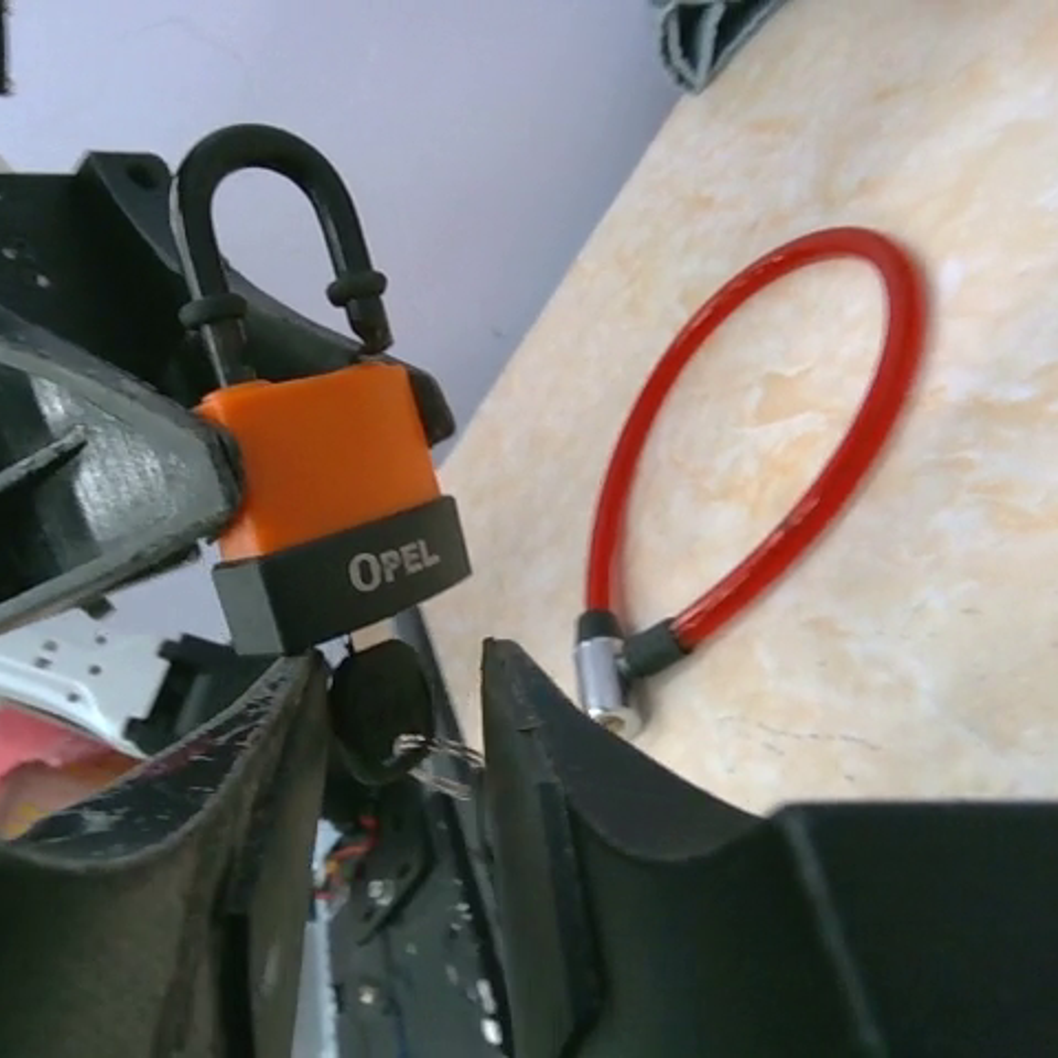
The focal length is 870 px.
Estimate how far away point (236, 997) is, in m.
0.061
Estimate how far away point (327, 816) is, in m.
0.511
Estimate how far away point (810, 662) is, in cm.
30.5
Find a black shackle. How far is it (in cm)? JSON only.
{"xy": [234, 148], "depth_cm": 13.9}
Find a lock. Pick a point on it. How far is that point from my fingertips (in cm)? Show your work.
Where the fingertips would meet: at (410, 653), depth ≈ 14.9 cm
Lock: at (340, 538), depth ≈ 13.8 cm
Forward = object depth - fingertip depth = 13.8 - 14.9 = -1.1 cm
Right of the fingertips ≈ -1.1 cm
Down from the fingertips ≈ -2.0 cm
Total distance = sqrt(forward^2 + right^2 + down^2) = sqrt((-1.1)^2 + (-1.1)^2 + (-2.0)^2) = 2.5 cm
